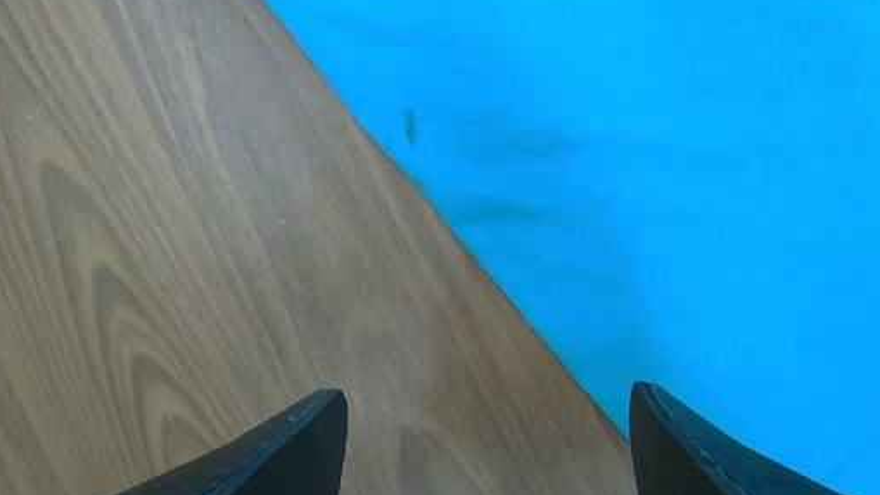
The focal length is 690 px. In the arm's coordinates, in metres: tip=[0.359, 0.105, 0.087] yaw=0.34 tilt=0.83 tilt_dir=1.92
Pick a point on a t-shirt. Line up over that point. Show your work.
T-shirt: at (732, 120)
Spot straight below the gripper: (496, 367)
Error right in the picture: about 0.071 m
Error up in the picture: about 0.074 m
Picture right, in the arm's axes = (cos(yaw), sin(yaw)) = (cos(0.34), sin(0.34)) = (0.943, 0.333)
Picture up, in the arm's axes = (-sin(yaw), cos(yaw)) = (-0.333, 0.943)
Move = error right * picture right + error up * picture up = 0.071 * (0.943, 0.333) + 0.074 * (-0.333, 0.943) = (0.042, 0.093) m
Target = tip + move = (0.359, 0.105) + (0.042, 0.093) = (0.401, 0.198) m
Distance to move = sqrt(0.042^2 + 0.093^2) = 0.102 m
Lined up before the move (within 0.02 m)? 0.102 >= 0.02, so no
